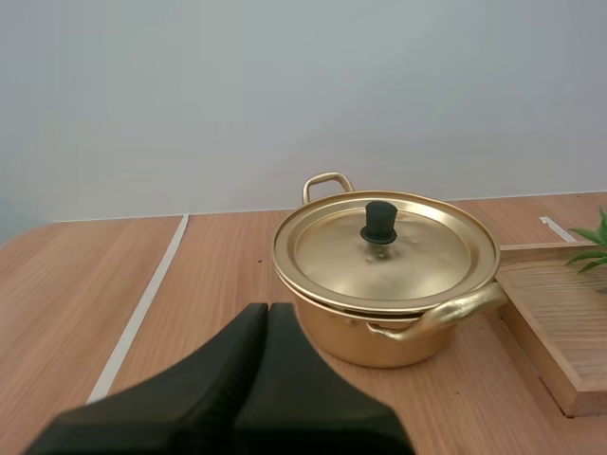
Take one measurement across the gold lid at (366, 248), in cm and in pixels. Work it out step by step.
Actual size ≈ 16.4 cm
Edge pixels: (280, 226), (488, 281)
Apparent size = sqrt((488 - 280)^2 + (281 - 226)^2) = 215 px
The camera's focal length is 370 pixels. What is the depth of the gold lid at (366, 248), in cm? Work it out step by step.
Depth = focal length * actual size / apparent size = 370 * 16.4 / 215 = 28.2 cm
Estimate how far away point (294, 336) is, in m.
0.097
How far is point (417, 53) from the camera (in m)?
0.401
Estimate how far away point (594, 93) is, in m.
0.431
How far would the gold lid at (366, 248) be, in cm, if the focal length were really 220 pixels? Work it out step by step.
Depth = focal length * actual size / apparent size = 220 * 16.4 / 215 = 16.8 cm
